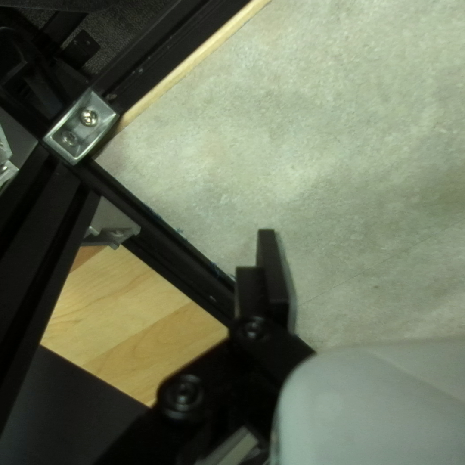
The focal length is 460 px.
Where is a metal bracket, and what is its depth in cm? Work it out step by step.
Position in the image: (87, 120)
Edges: (58, 153), (105, 101)
Size in pixels = √((105 − 58)² + (153 − 101)²) = 70 px
Real size ≈ 3.4 cm
Distance from the camera = focal length × real size ÷ size in pixels = 460 × 3.4 ÷ 70 = 22.3 cm
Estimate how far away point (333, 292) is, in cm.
31.2
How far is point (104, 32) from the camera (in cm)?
107.6
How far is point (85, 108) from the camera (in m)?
0.228
